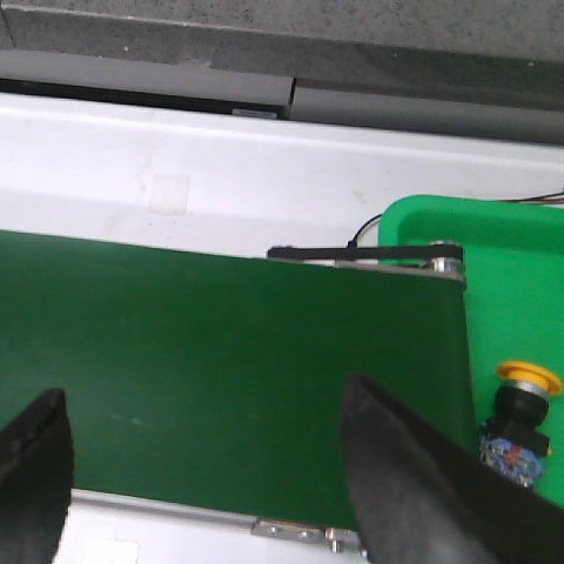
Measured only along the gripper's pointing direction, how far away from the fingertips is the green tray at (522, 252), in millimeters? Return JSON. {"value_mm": 304}
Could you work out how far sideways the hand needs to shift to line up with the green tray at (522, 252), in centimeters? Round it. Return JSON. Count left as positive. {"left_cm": -23}
